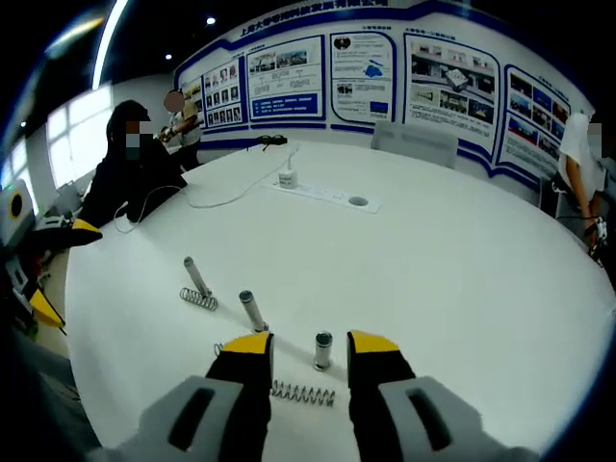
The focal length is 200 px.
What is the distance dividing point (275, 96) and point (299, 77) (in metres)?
0.433

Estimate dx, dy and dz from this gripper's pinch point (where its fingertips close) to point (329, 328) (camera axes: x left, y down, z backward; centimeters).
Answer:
(-1.4, 2.9, -6.2)

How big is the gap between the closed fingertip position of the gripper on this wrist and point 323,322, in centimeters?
7.3

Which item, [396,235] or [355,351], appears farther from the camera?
[396,235]

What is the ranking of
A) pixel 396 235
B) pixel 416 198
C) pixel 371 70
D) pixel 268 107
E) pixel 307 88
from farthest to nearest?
pixel 268 107, pixel 307 88, pixel 371 70, pixel 416 198, pixel 396 235

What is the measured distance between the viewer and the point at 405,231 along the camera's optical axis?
0.322 m

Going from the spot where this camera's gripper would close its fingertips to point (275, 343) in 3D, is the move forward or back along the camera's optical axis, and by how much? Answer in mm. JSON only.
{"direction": "forward", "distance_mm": 49}

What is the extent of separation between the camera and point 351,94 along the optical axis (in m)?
1.677

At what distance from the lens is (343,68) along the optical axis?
1.525 m

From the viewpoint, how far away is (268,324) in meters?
0.190

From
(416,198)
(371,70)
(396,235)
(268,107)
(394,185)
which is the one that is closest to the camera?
(396,235)

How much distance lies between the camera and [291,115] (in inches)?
84.94

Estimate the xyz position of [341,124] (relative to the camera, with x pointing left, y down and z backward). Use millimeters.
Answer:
(-320, -1235, -1944)

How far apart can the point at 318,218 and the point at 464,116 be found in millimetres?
1961

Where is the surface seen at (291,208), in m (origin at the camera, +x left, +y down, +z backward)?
(0.040, -0.057, -0.387)

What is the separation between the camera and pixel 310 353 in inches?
6.52

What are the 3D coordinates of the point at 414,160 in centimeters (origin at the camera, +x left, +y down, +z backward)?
(-45.5, -34.5, -76.9)

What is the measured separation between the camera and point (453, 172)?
2.212ft

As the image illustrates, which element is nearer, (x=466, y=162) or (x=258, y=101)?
(x=466, y=162)

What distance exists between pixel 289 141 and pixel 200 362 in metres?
1.107

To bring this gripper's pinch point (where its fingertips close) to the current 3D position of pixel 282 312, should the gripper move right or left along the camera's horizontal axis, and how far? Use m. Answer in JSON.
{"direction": "left", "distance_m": 0.035}

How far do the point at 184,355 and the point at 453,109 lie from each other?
2.221m

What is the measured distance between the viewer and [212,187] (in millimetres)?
509

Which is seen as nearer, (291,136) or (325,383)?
(325,383)

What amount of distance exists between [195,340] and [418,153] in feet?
3.323

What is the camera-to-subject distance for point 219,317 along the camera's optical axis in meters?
0.195

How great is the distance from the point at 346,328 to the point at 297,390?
79 mm
